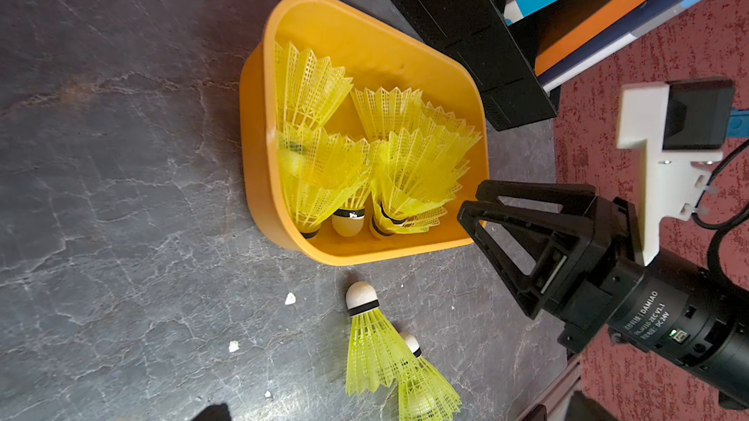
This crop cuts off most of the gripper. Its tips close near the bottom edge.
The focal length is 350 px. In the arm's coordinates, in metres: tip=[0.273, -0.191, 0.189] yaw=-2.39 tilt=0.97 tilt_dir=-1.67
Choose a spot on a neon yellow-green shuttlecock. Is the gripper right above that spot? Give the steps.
Neon yellow-green shuttlecock: at (313, 84)
Going straight down, the gripper lands at: (185, 332)
Error right in the image ~ 0.050 m
Error up in the image ~ 0.149 m
Image right, in the arm's axes = (cos(yaw), sin(yaw)) = (cos(-2.39), sin(-2.39)) = (-0.731, -0.683)
Image up, in the arm's axes = (-sin(yaw), cos(yaw)) = (0.683, -0.731)
Move = error right * image right + error up * image up = 0.050 * (-0.731, -0.683) + 0.149 * (0.683, -0.731) = (0.065, -0.143) m
New position = tip + move = (0.273, -0.191) + (0.065, -0.143) = (0.338, -0.334) m
Distance to move = sqrt(0.065**2 + (-0.143)**2) = 0.157 m
Lined up (within 0.02 m)? 0.157 >= 0.02, so no
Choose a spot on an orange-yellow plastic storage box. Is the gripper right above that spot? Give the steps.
Orange-yellow plastic storage box: at (385, 60)
Going straight down, the gripper lands at: (185, 332)
Error right in the image ~ 0.130 m
Error up in the image ~ 0.203 m
Image right, in the arm's axes = (cos(yaw), sin(yaw)) = (cos(-2.39), sin(-2.39)) = (-0.731, -0.683)
Image up, in the arm's axes = (-sin(yaw), cos(yaw)) = (0.683, -0.731)
Move = error right * image right + error up * image up = 0.130 * (-0.731, -0.683) + 0.203 * (0.683, -0.731) = (0.044, -0.237) m
New position = tip + move = (0.273, -0.191) + (0.044, -0.237) = (0.317, -0.428) m
Distance to move = sqrt(0.044**2 + (-0.237)**2) = 0.241 m
Lined up (within 0.02 m)? 0.241 >= 0.02, so no
